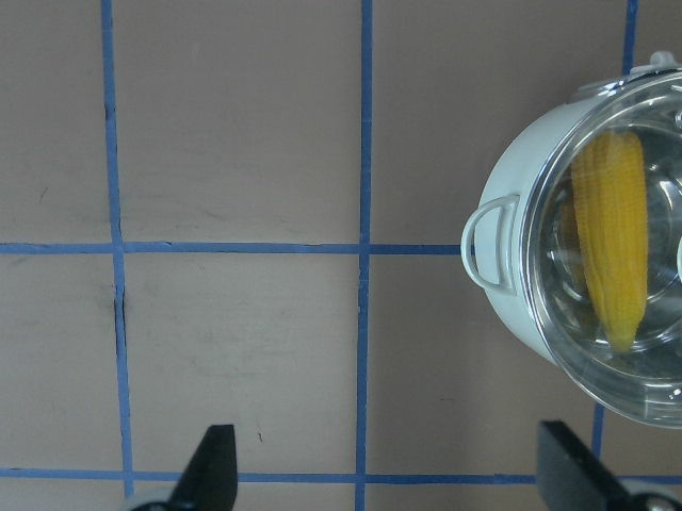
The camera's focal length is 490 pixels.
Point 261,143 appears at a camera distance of 47 centimetres.
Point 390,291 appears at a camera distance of 48 centimetres.
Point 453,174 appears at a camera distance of 47 centimetres.
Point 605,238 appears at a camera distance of 39 centimetres.
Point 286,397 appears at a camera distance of 50 centimetres.
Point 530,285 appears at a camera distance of 35 centimetres.
